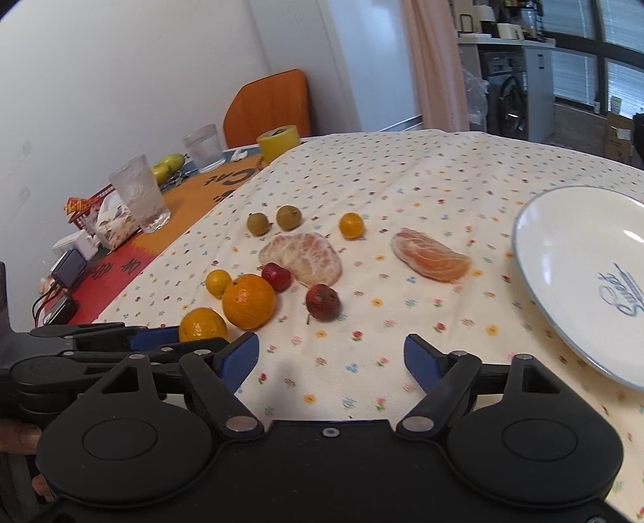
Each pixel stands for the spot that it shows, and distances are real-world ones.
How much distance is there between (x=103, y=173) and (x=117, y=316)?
1023 millimetres

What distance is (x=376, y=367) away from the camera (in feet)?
0.580

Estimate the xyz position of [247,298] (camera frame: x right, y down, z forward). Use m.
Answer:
(-0.061, 0.024, 0.214)

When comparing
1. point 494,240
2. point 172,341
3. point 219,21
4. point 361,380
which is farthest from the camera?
point 219,21

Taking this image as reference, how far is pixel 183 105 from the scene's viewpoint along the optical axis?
1021mm

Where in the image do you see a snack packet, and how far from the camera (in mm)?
(79, 205), 527 mm

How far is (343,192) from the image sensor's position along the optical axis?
36.0cm

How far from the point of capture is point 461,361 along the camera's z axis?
8.6cm

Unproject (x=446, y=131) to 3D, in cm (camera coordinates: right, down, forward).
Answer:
(47.5, -55.7, 108.9)

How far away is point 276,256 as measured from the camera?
275mm

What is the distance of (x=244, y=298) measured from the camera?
21.4 centimetres

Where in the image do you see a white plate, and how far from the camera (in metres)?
(584, 274), 0.171 metres

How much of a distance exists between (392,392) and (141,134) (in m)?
1.294

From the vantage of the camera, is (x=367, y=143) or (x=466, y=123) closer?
(x=367, y=143)

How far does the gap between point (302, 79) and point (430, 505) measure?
1.174 meters

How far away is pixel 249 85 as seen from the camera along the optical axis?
109.8 cm

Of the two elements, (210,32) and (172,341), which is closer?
(172,341)

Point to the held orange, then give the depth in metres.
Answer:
(202, 324), 0.190 metres

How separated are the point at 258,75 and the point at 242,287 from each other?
50.85 inches

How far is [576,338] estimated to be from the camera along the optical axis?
0.372 feet
